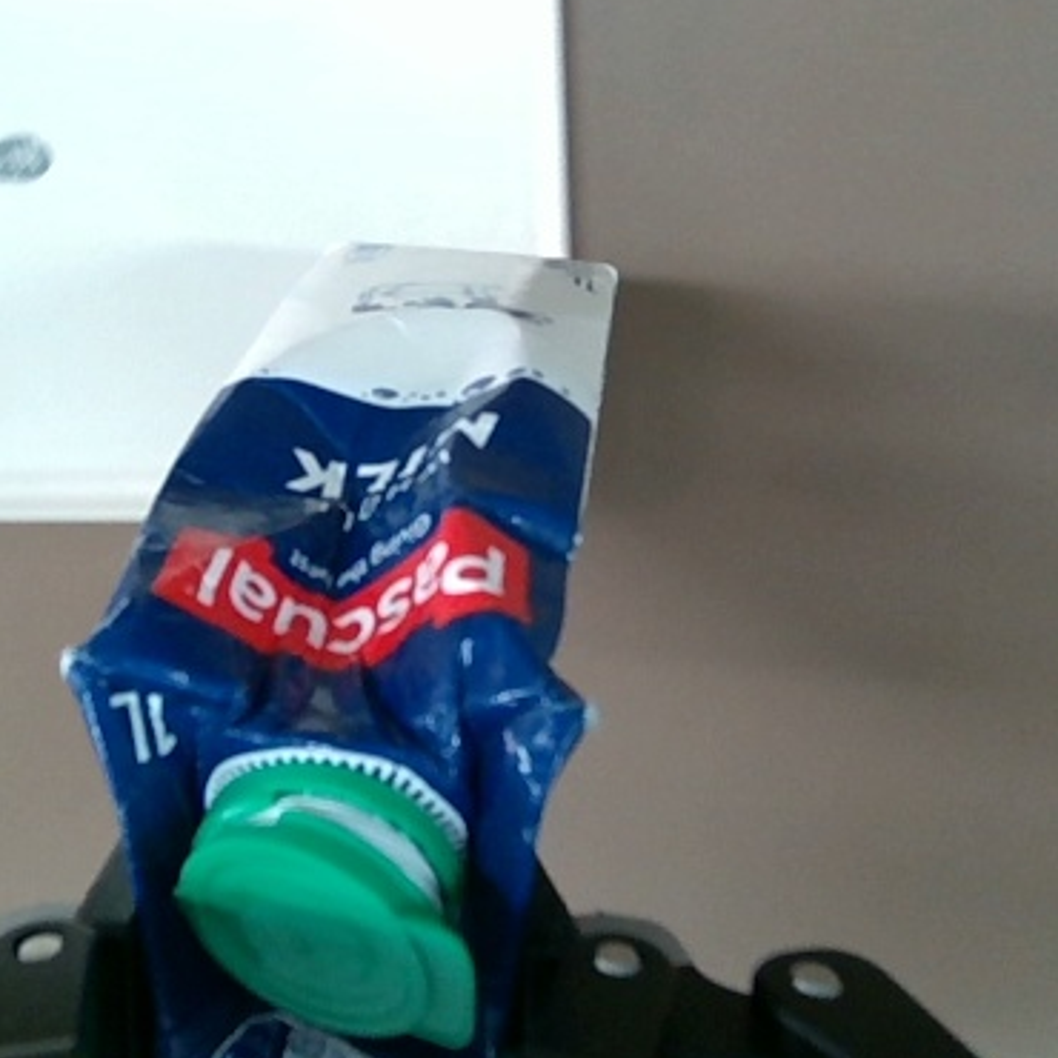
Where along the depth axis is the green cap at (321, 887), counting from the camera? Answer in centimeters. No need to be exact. In this image, the depth of the green cap at (321, 887) is roughly 11 centimeters.
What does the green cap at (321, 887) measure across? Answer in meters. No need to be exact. Width-wise, the green cap at (321, 887) comes in at 0.03 meters.
